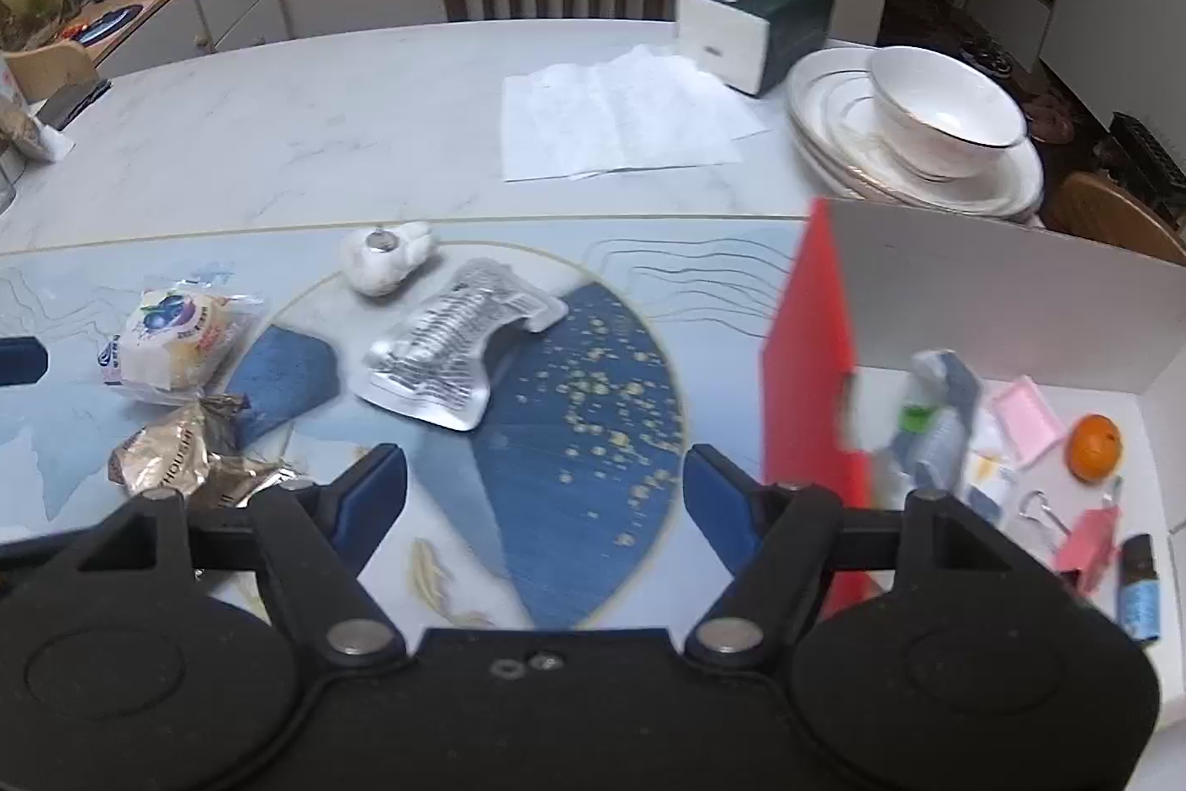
Of the two objects, the white plush charm and the box seen at (750, 40), the one with the shorter real length is the white plush charm.
Left/right direction to push the glazed white bowl seen at (974, 120) to the white plush charm: left.
the on-screen vertical direction for getting the white plush charm to the box seen at (750, 40) is up
Horizontal move in the image needed to bring the box seen at (750, 40) to the silver foil pouch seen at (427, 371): left.
Vertical direction of the box seen at (750, 40) from the silver foil pouch in the frame: up
